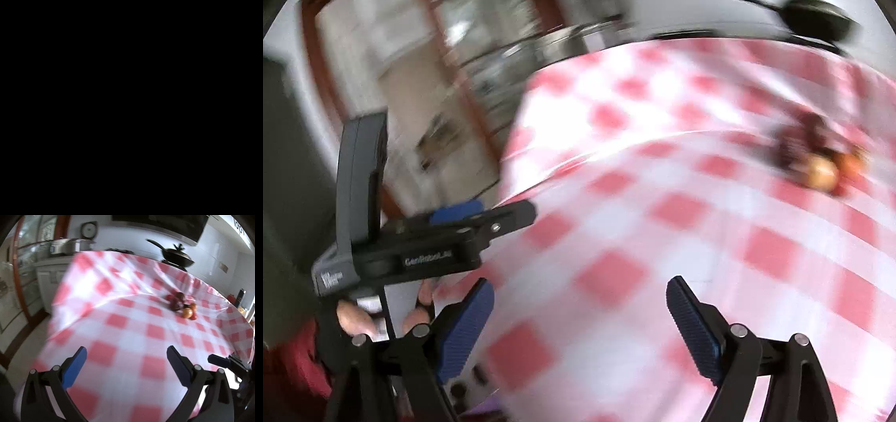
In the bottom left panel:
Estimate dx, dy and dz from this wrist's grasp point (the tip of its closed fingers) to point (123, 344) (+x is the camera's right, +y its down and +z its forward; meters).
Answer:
(-0.007, 0.024, 0.092)

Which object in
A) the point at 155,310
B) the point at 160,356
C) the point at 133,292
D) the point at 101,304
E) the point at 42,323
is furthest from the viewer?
the point at 42,323

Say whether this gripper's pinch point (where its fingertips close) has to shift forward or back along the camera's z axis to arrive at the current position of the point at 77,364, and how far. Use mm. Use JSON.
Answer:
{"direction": "back", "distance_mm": 48}

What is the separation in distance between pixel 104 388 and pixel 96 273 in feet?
0.99

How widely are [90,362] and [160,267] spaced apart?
1.665 ft

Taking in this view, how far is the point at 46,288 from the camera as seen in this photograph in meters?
0.78

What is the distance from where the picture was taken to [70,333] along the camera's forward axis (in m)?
0.21

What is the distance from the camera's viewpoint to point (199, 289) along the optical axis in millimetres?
431

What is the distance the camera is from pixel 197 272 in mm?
838

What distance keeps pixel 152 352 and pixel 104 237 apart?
1228 mm

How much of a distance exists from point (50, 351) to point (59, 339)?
0.04 m

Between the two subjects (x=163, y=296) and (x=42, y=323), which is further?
(x=42, y=323)

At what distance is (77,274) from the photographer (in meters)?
0.22

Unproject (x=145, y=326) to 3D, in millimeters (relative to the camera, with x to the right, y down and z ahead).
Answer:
(56, 20, 285)

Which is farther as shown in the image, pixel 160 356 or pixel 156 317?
pixel 156 317

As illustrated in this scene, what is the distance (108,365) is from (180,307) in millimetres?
366

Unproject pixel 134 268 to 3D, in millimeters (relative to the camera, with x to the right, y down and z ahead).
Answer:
(40, -268, 465)

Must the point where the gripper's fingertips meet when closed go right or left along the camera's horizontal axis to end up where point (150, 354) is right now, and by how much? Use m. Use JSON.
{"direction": "right", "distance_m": 0.056}

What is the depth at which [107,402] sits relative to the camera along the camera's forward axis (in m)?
0.12

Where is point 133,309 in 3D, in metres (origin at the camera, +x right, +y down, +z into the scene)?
(0.024, -0.036, 0.342)

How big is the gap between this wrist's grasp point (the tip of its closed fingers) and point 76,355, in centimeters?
6.8

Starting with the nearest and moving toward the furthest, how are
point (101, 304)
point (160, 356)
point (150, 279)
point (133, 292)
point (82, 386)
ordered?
1. point (82, 386)
2. point (160, 356)
3. point (101, 304)
4. point (133, 292)
5. point (150, 279)

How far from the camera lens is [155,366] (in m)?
0.19

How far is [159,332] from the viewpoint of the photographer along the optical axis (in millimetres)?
275

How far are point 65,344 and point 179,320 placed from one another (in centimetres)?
38.8

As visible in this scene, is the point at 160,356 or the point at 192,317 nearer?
the point at 160,356

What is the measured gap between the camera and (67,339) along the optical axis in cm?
19.8
